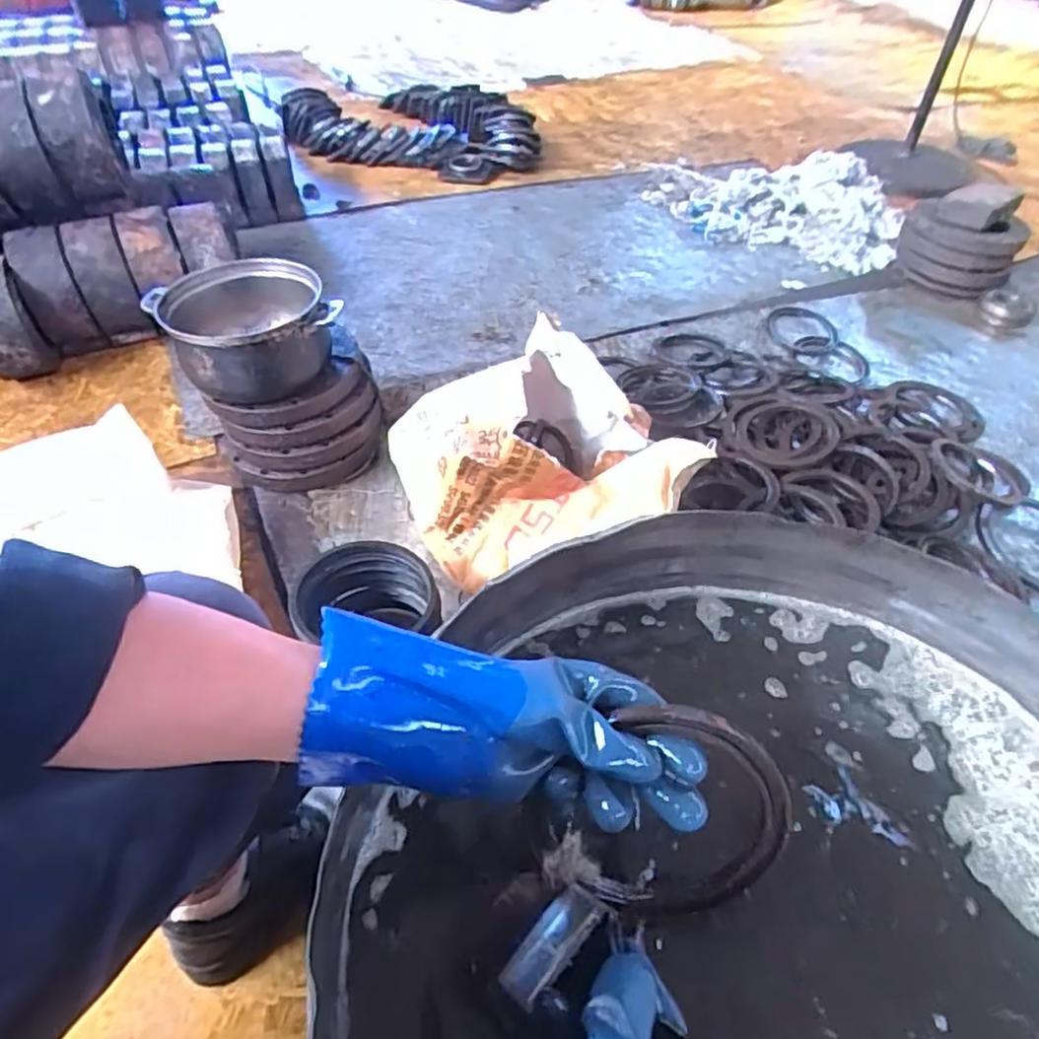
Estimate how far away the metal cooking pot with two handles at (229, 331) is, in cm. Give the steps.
Edges: (140, 306), (343, 306)
Real size ~ 29.4 cm
Size in pixels = 343 - 140 = 203 px
Focal length ~ 670 px
Depth = focal length * real size / size in pixels = 670 * 29.4 / 203 = 97.0 cm
